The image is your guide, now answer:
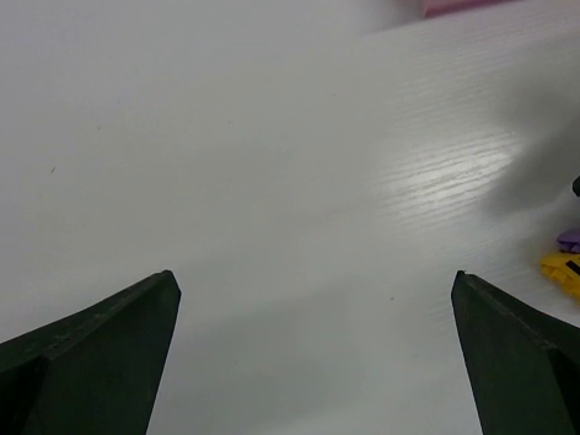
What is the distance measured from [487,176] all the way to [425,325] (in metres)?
0.11

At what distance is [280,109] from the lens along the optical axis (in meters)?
0.32

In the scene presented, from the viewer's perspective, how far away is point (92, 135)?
0.34 meters

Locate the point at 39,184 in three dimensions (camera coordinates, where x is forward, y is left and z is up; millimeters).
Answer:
(339, 167, 22)

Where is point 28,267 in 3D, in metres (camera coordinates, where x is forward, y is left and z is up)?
(0.339, 0.175, -0.034)

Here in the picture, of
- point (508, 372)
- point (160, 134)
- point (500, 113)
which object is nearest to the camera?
point (508, 372)

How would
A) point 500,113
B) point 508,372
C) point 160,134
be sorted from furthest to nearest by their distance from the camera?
1. point 160,134
2. point 500,113
3. point 508,372

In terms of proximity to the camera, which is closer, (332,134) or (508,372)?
(508,372)

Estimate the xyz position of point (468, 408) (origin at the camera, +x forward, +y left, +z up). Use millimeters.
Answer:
(306, -118, -127)

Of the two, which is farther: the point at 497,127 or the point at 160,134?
the point at 160,134

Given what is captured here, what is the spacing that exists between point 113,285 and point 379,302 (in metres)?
0.18

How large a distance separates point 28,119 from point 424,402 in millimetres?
325

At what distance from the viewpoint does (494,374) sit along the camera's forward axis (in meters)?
0.11

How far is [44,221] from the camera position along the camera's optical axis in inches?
13.30

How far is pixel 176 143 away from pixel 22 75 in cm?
11.4

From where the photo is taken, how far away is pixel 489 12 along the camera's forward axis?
1.018ft

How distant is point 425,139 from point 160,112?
178 millimetres

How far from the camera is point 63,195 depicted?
1.105 ft

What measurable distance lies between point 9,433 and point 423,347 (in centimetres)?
27.2

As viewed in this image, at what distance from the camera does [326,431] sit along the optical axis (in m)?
0.32

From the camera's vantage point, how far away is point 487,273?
1.007 ft

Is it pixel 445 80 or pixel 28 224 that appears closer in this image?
pixel 445 80

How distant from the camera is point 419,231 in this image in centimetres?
31.2
